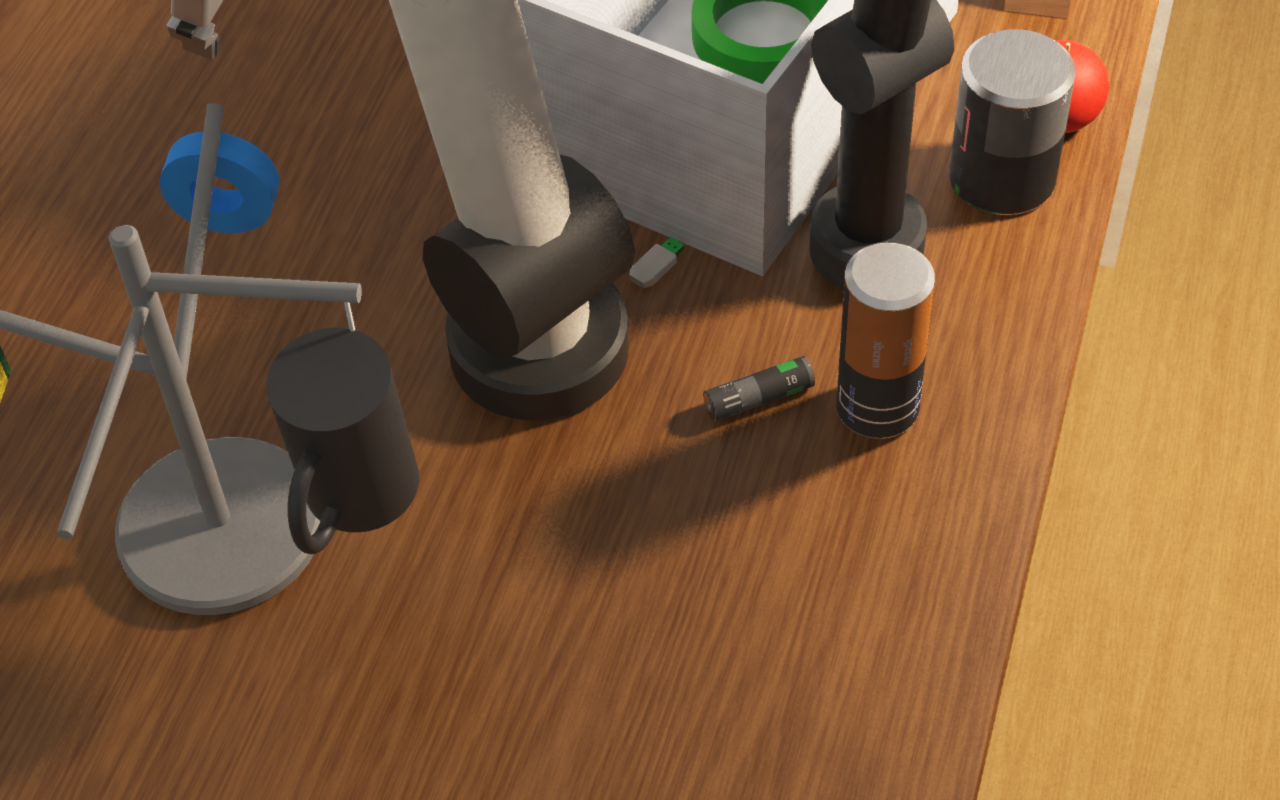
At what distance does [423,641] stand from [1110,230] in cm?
124.8

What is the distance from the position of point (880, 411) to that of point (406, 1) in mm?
389

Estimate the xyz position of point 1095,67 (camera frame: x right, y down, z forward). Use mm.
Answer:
(315, -230, 1463)

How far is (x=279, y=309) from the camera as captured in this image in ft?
4.672

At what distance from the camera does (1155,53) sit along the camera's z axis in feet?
6.811

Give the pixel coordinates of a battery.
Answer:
[759,388]

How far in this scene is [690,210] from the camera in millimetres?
1418

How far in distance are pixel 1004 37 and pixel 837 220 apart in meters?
0.165

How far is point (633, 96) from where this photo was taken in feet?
4.476

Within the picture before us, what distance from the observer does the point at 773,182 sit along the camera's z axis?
1.371 meters

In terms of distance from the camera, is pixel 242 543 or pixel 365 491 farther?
pixel 242 543

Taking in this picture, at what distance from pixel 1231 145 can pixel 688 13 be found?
106.4 centimetres

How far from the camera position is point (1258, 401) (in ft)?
7.240

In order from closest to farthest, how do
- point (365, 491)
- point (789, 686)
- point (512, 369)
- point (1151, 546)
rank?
point (365, 491) → point (789, 686) → point (512, 369) → point (1151, 546)

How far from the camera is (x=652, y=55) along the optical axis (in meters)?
1.325

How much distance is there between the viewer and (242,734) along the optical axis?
4.025 ft

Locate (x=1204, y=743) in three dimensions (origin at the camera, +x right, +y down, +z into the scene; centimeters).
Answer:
(52.5, 31.9, 196.6)

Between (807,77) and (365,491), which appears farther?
(807,77)
